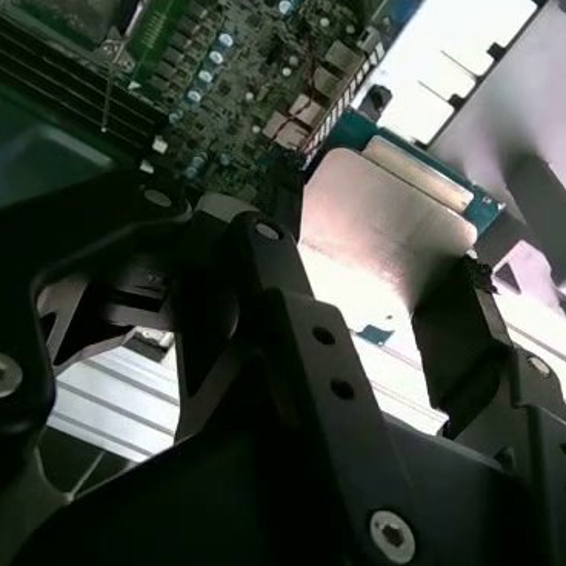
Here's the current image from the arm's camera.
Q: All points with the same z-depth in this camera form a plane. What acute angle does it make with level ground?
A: 34 degrees
